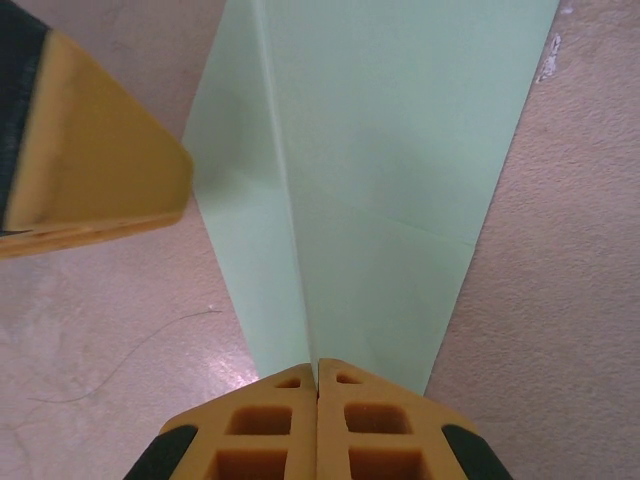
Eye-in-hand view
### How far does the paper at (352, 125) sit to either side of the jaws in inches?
0.3 inches to the right, more or less.

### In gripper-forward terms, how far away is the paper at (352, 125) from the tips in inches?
Looks like 1.9 inches.

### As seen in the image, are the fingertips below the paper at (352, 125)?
Yes.

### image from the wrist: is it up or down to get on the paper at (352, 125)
The gripper should go up.

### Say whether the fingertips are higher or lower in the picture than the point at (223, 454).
In the picture, the fingertips appear higher than the point at (223, 454).

